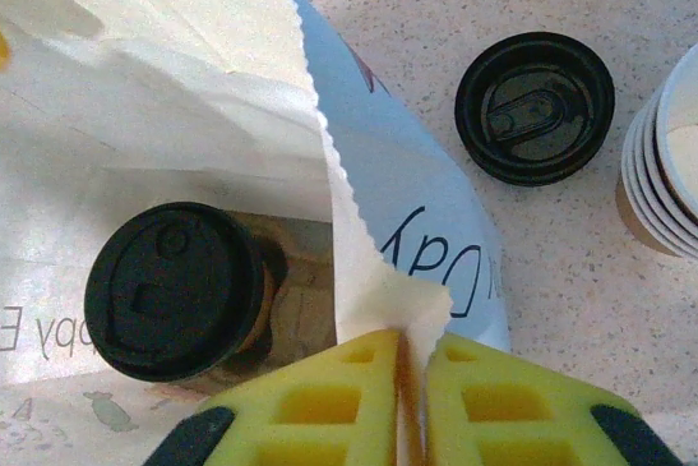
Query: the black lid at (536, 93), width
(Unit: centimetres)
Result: Around 8.8 centimetres.
